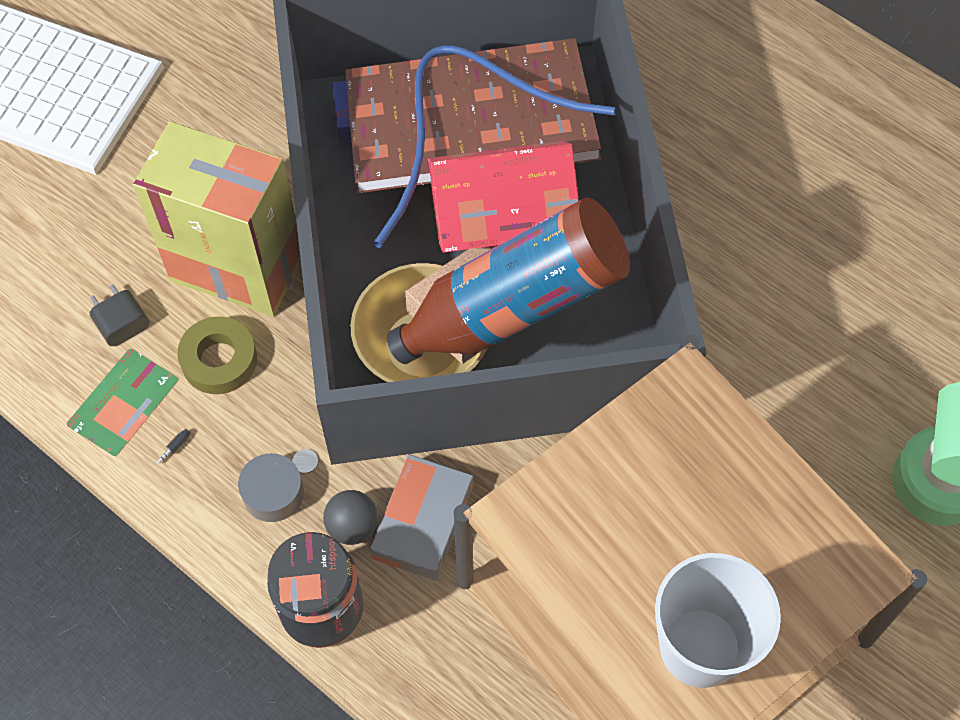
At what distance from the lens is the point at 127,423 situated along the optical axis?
1.245 m

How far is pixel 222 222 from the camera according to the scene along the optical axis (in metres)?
1.165

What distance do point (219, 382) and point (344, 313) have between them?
12.5 cm

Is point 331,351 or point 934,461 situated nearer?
point 934,461

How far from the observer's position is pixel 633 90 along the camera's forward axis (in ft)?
4.094

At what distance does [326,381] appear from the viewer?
3.708 feet

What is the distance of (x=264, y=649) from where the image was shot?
6.185ft

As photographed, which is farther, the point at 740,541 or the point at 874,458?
the point at 874,458

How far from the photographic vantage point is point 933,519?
1194mm

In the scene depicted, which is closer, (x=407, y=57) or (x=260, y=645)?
(x=407, y=57)

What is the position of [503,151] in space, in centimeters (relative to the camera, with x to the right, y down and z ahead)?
(1.9, -16.8, 119.7)

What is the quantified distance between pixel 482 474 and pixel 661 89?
0.422m

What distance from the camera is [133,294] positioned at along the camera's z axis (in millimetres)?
1300

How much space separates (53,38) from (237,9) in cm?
17.5

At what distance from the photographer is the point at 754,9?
1436mm

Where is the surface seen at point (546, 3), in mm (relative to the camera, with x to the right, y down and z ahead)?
(60, -323, 1348)

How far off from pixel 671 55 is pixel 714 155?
0.118 metres

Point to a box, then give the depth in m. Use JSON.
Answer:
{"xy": [500, 192], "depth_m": 1.185}

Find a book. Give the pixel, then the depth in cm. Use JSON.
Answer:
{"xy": [465, 110], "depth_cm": 128.9}
